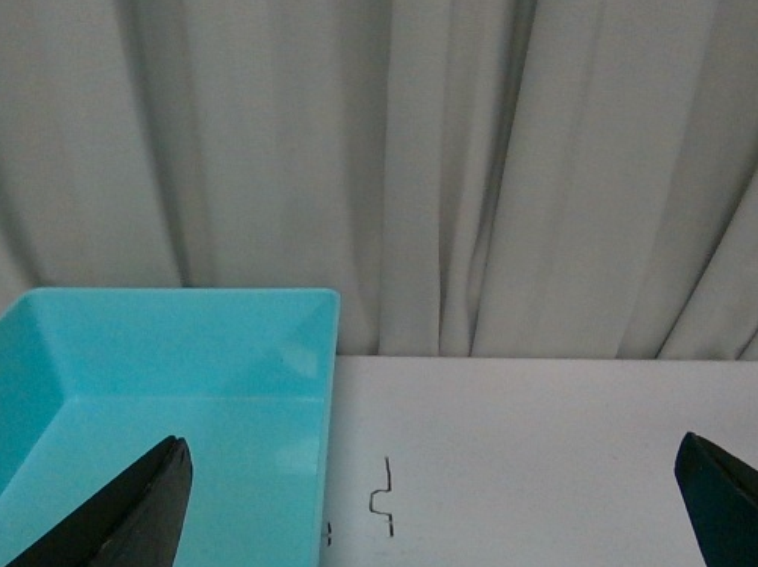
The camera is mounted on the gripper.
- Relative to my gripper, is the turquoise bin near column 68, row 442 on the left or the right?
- left
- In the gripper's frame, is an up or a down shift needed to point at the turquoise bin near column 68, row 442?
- down
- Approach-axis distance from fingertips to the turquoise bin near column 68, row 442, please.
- about 27.4 cm
